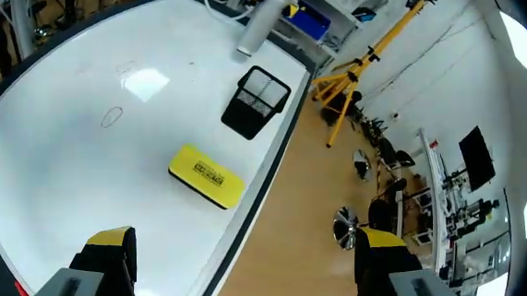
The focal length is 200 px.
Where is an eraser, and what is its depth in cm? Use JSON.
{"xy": [207, 176], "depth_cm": 26.9}
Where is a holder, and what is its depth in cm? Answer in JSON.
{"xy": [257, 100], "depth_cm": 28.5}
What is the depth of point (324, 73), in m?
2.016
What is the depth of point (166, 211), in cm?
24.6
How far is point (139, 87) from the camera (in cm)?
31.5
